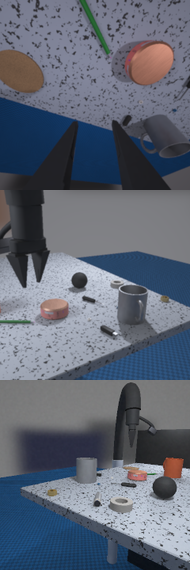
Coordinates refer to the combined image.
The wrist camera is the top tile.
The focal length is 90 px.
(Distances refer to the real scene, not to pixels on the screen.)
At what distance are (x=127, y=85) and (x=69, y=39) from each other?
16.8 cm

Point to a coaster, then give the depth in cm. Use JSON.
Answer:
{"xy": [18, 71], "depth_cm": 20.3}

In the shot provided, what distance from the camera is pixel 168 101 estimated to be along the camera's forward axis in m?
0.265

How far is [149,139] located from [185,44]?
0.351 m

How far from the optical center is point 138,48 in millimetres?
164

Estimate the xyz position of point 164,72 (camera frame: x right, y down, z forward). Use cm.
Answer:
(14.0, -4.6, 17.9)

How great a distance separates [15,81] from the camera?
0.216 metres

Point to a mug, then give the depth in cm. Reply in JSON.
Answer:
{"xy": [164, 137], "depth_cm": 24.0}

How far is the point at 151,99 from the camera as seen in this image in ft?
0.852

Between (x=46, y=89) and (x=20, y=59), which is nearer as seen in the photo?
(x=20, y=59)

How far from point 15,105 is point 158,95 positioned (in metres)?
1.873

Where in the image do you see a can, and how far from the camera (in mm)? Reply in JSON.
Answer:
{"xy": [149, 62], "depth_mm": 167}

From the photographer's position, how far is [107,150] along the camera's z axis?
2.321 metres

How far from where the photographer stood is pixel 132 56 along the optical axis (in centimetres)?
16.7

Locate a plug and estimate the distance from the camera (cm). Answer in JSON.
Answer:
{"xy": [126, 120], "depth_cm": 29.0}

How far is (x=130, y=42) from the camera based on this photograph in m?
0.180

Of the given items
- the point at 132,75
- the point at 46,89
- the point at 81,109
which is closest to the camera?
the point at 132,75

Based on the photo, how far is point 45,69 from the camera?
0.206 meters

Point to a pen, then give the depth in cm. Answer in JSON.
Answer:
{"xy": [95, 26], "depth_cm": 15.8}

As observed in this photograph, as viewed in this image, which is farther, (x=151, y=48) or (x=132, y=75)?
(x=132, y=75)

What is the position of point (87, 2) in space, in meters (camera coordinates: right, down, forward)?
(-0.012, -0.150, 0.148)

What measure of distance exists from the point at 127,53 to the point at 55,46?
0.146 m
